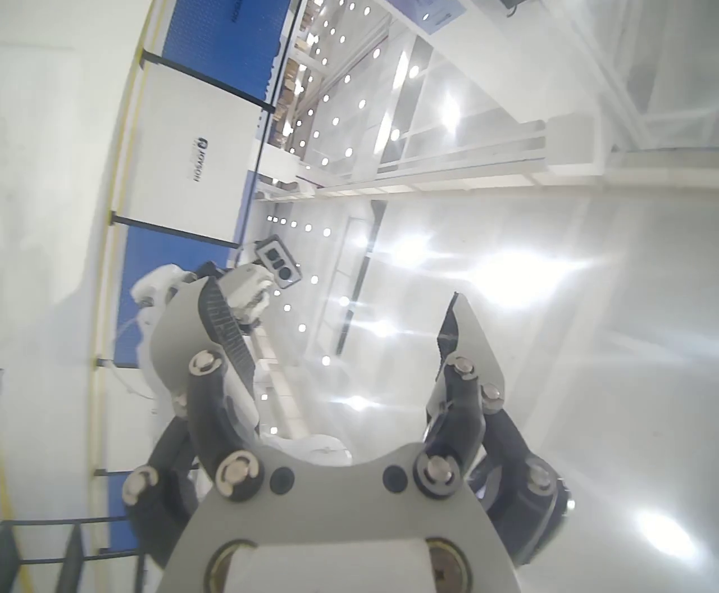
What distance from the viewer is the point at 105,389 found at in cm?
287.3

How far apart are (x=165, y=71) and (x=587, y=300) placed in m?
7.300

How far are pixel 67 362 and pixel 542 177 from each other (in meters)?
7.431

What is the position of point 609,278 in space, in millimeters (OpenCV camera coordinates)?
(4917, -341, 4794)

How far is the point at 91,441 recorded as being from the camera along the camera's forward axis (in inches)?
113.95

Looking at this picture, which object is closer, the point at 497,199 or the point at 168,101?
the point at 168,101

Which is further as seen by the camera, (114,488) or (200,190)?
(114,488)

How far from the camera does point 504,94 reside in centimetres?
374.1

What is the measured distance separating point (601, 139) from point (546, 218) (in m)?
2.066

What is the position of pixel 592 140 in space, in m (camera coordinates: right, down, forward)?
(3.647, -2.335, 3.721)

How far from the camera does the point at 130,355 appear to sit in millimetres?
2893

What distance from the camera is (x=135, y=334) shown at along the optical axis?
2.861 m

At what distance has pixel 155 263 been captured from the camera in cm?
272.1

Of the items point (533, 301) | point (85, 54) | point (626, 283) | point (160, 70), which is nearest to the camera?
point (85, 54)

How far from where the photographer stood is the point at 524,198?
5953 millimetres

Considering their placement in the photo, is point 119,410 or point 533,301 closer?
point 119,410

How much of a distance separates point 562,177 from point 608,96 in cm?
162.3

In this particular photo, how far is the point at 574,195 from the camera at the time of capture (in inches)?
202.73

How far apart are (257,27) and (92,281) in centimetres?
286.0

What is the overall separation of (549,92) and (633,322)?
13.612 ft

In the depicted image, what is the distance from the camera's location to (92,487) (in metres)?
3.015

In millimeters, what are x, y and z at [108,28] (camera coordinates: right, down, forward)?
(-336, -375, 322)

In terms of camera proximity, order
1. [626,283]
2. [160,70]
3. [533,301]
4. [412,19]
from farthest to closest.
[533,301]
[626,283]
[412,19]
[160,70]
